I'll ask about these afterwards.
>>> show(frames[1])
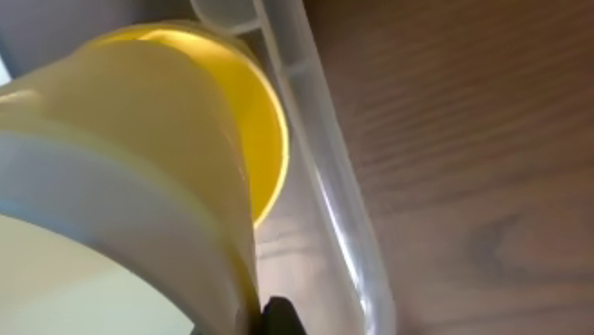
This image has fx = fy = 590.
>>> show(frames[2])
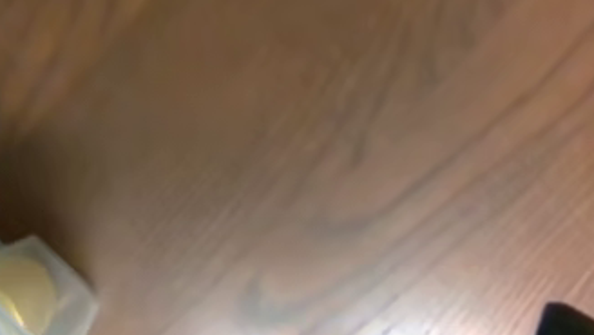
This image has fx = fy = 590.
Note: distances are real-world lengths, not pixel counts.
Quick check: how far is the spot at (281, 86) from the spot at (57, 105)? 15.1 centimetres
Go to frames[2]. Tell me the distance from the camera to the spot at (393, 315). 42.2 centimetres
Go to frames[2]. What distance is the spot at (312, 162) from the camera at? 40.1 centimetres
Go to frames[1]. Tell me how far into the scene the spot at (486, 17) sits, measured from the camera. 25.3 centimetres
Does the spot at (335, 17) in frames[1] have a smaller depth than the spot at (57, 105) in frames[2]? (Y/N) Y
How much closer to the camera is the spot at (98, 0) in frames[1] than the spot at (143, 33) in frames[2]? 13.5 centimetres
